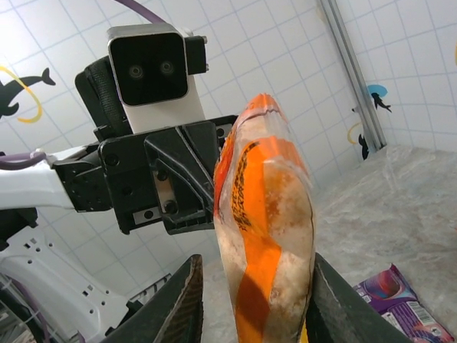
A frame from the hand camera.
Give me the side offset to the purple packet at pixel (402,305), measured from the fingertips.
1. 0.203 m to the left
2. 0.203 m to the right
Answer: 2. 0.203 m to the right
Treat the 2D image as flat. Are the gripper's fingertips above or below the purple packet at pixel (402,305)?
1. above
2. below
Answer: 1. above
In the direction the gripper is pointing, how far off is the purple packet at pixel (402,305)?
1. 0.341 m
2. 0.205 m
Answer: 2. 0.205 m
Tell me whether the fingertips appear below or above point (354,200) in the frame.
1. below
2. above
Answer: 1. below
